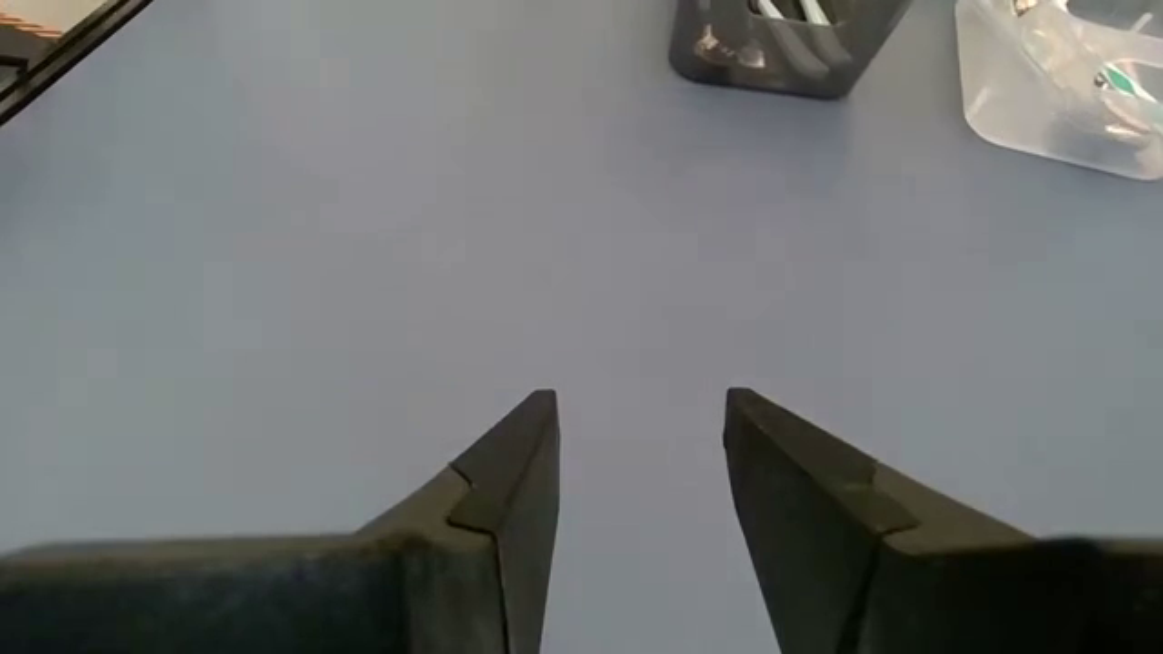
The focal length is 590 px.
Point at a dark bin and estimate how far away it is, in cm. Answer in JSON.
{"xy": [782, 44], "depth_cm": 35.4}
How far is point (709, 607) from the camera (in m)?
0.22
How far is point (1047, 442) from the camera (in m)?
0.27
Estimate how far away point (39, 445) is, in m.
0.24
